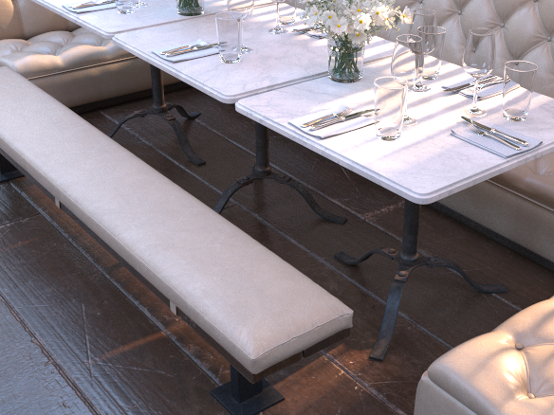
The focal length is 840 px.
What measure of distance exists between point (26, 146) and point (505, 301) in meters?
1.70

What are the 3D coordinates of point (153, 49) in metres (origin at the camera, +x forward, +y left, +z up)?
(2.95, 0.43, 0.55)

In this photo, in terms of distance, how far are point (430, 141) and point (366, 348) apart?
27.1 inches

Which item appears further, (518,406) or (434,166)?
(434,166)

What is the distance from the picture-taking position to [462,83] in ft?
8.59

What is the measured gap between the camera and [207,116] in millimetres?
4184

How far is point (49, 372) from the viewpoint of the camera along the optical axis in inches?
97.4

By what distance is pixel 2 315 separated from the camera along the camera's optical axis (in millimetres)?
2727

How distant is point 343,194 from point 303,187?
25 centimetres

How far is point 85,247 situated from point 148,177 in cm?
54

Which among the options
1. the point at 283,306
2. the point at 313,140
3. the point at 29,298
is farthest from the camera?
the point at 29,298

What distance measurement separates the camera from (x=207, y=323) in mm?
2052

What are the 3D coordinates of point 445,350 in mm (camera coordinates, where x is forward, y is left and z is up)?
(2524, -510, -432)

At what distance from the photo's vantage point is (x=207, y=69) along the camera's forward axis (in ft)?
9.08

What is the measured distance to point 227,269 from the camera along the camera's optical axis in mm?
2203

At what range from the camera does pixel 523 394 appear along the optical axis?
6.30ft

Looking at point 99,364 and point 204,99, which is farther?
point 204,99

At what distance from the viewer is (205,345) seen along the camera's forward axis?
8.43 feet

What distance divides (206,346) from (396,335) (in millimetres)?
582

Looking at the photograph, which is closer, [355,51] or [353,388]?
[353,388]

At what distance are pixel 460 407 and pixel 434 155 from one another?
639mm

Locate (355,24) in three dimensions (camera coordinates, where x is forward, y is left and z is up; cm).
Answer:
(244, -23, 54)

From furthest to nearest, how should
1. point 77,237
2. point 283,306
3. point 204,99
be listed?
point 204,99, point 77,237, point 283,306
